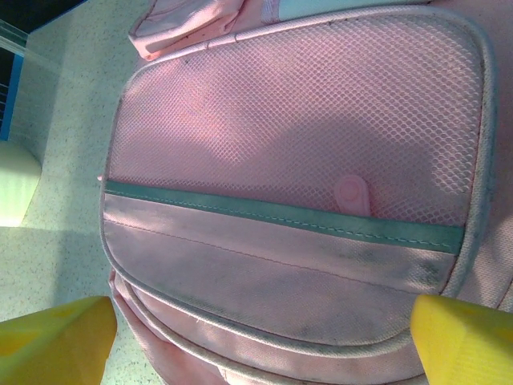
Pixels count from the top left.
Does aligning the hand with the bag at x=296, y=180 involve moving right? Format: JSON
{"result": true}

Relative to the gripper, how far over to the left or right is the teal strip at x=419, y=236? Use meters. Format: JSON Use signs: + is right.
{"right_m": 0.057}

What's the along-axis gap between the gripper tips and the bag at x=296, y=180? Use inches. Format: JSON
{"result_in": 2.6}

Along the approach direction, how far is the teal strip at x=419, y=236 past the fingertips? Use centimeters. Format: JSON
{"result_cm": 2.7}

